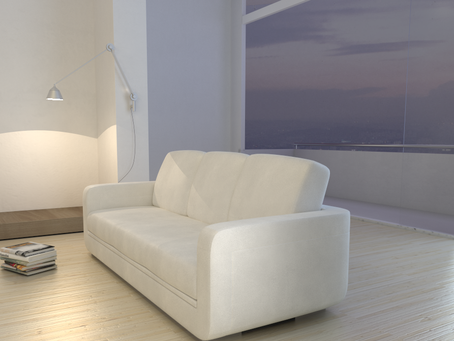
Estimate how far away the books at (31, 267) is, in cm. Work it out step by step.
Endpoints: (0, 265), (55, 264)
True size ≈ 39.8 cm
Size in pixels = √((55 - 0)² + (265 - 264)²) = 55 px
Focal length ≈ 450 px
Distance = focal length × true size / size in pixels = 450 × 39.8 / 55 = 325.6 cm
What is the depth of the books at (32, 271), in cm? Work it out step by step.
Endpoints: (1, 267), (56, 267)
True size ≈ 40.5 cm
Size in pixels = 56 - 1 = 55 px
Distance = focal length × true size / size in pixels = 450 × 40.5 / 55 = 331.4 cm
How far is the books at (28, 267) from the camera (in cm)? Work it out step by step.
Endpoints: (1, 265), (54, 264)
True size ≈ 39.0 cm
Size in pixels = √((54 - 1)² + (265 - 264)²) = 53 px
Distance = focal length × true size / size in pixels = 450 × 39.0 / 53 = 331.1 cm
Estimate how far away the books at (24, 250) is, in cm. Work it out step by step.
Endpoints: (0, 250), (53, 246)
True size ≈ 38.8 cm
Size in pixels = √((53 - 0)² + (250 - 246)²) = 53 px
Distance = focal length × true size / size in pixels = 450 × 38.8 / 53 = 329.4 cm
